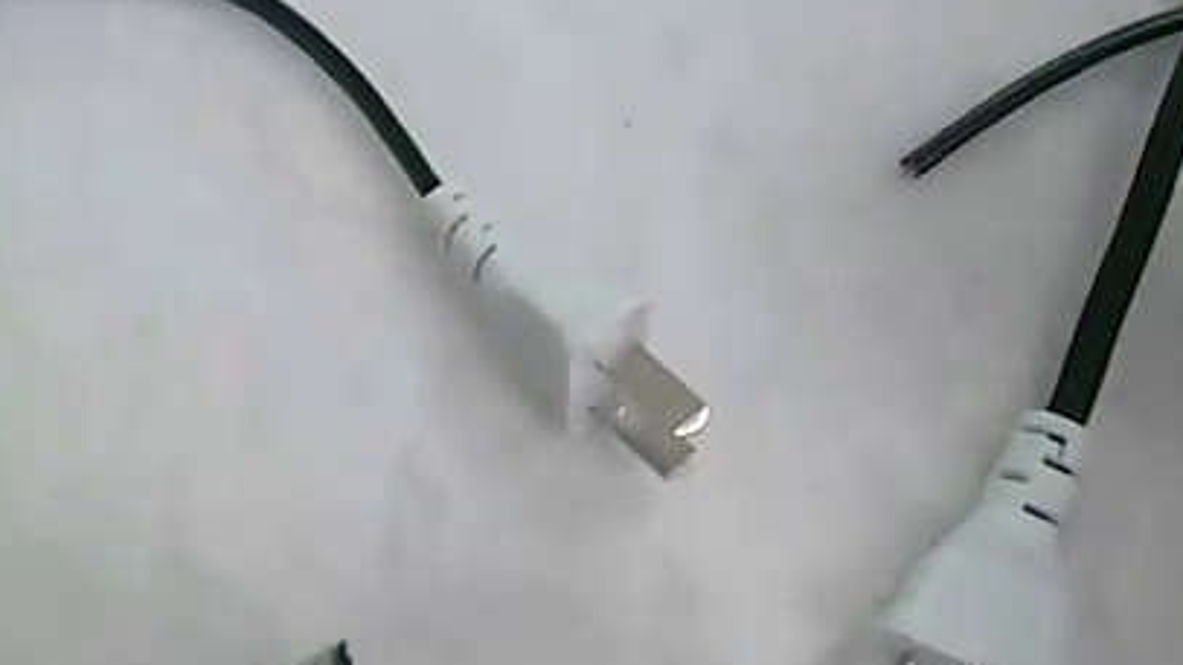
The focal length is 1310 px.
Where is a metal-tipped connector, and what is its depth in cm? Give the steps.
Location: (652, 410)
Opposite edges: (603, 366), (693, 449)
Span in pixels = sqrt((693 - 603)^2 + (449 - 366)^2) = 122 px
True span ≈ 1.6 cm
Depth = focal length * true span / span in pixels = 1310 * 1.6 / 122 = 17.2 cm
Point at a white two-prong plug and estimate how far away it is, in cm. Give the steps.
Location: (975, 605)
Opposite edges: (901, 580), (1065, 603)
Span in pixels = sqrt((1065 - 901)^2 + (603 - 580)^2) = 166 px
True span ≈ 2.0 cm
Depth = focal length * true span / span in pixels = 1310 * 2.0 / 166 = 15.8 cm
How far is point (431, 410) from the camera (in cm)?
18.8
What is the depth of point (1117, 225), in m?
0.178
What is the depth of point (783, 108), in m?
0.191
